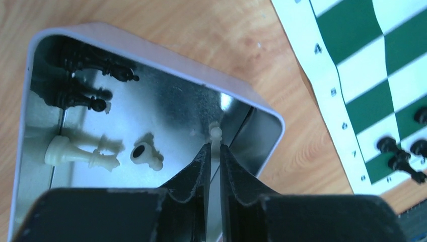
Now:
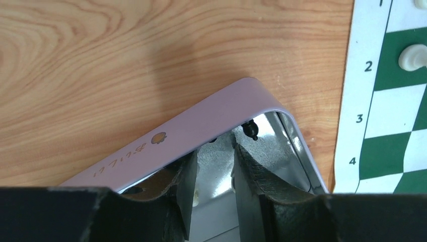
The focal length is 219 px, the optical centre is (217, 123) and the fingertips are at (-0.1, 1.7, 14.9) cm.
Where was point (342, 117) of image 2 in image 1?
[276, 4]
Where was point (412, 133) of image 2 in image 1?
out of view
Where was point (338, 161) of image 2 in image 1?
[300, 56]
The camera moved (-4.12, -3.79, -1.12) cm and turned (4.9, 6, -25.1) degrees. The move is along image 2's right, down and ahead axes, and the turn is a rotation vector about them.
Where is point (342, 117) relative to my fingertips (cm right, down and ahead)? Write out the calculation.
Match in image 1: (276, 4)
Lens distortion: small
Without the rotation = (276, 4) rotated by (-4.9, -6, 25.1) degrees = (289, 59)
Shift in y = 59 − 117 = -58 px
Pixels from centre = 59 − 123 = -64 px
Depth = (focal length × move down − pixels from centre × move ahead) ÷ shift = (219 × (-3.79) − (-64) × (-1.12)) ÷ (-58) = (-830.01 − 71.68) ÷ (-58) = -901.69 ÷ (-58) = 15.5 cm
Right of the camera = (x − centre x) × depth ÷ focal length = (342 − 217) × 15.5 ÷ 219 = 8.8 cm
Down from the camera = (y − centre y) × depth ÷ focal length = (117 − 123) × 15.5 ÷ 219 = -0.4 cm
From the fingertips = (right, down, depth) − fingertips = (8.8, -0.4, 15.5) − (-0.1, 1.7, 14.9) = (8.9, -2.1, 0.6) cm
Between the fingers? no
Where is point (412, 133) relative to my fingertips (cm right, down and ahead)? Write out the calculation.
Match in image 1: out of view, so can't triangulate
Depth by eye ≈ 16.3 cm
Right of the camera ≈ 14.7 cm
Down from the camera ≈ 0.8 cm
From the fingertips = (right, down, depth) − fingertips = (14.7, 0.8, 16.3) − (-0.1, 1.7, 14.9) = (14.8, -0.9, 1.4) cm
Between the fingers? no
